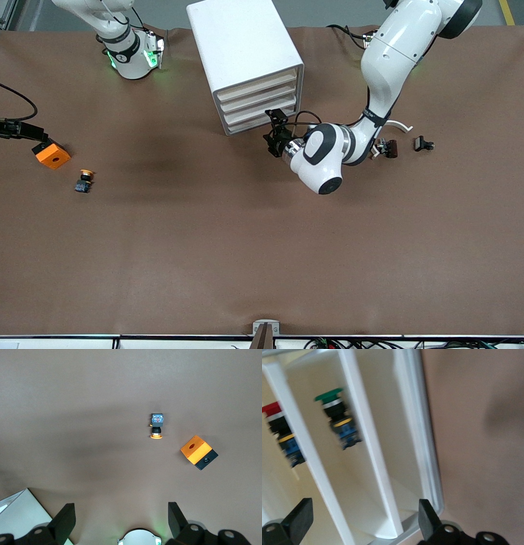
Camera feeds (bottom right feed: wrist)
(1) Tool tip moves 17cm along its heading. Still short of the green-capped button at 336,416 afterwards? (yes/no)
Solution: No
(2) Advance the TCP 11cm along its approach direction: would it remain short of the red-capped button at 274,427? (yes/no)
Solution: No
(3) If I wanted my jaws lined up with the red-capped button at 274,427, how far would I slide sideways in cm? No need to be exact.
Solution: 11cm left
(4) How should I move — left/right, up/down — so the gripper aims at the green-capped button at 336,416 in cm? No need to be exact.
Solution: 4cm left, then 9cm up
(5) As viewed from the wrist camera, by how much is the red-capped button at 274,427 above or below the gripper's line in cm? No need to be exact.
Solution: 7cm up
